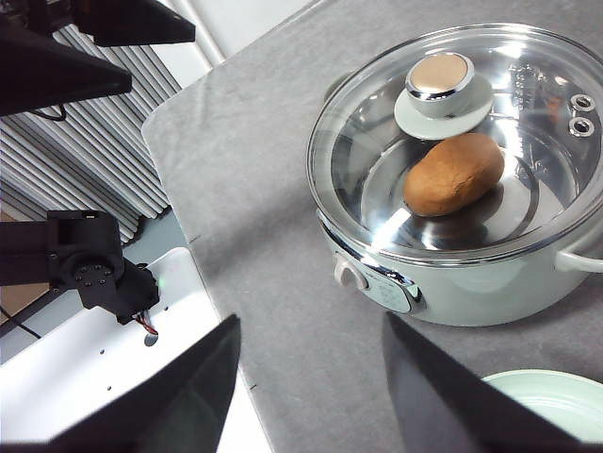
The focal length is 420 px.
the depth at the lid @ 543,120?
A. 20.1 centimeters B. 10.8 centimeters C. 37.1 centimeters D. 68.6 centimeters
C. 37.1 centimeters

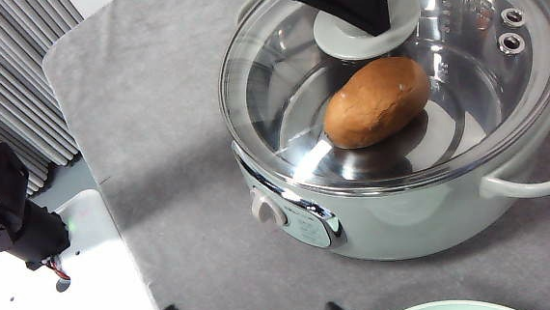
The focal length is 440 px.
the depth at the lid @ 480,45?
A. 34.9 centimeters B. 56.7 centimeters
A. 34.9 centimeters

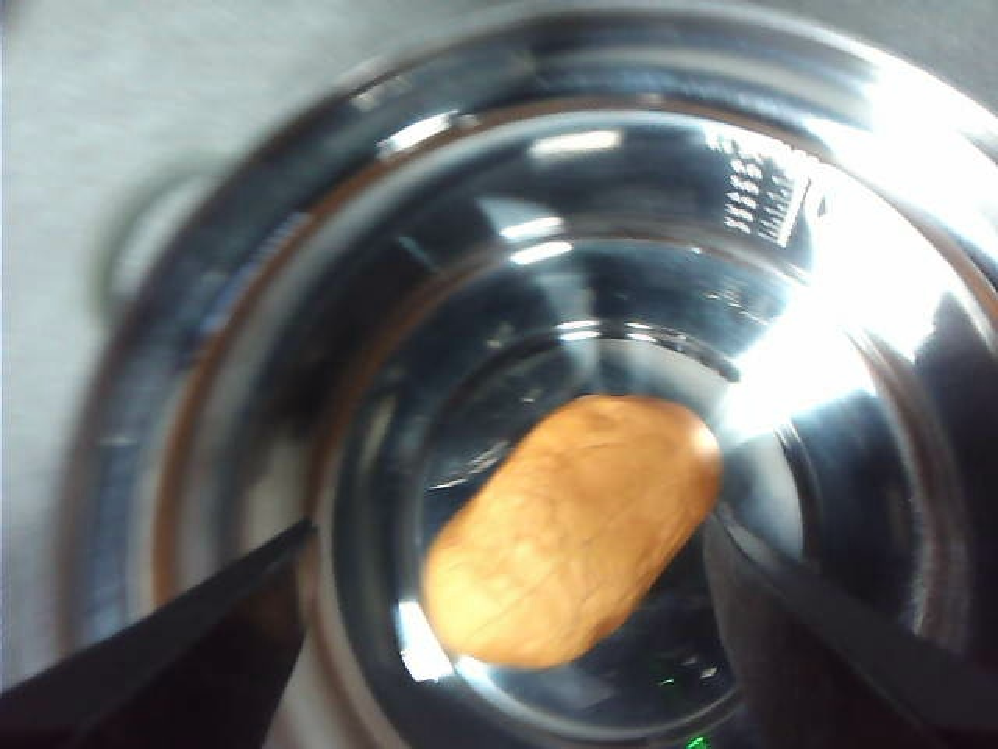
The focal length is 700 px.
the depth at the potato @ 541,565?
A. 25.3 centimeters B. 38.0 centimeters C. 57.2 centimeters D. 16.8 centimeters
D. 16.8 centimeters

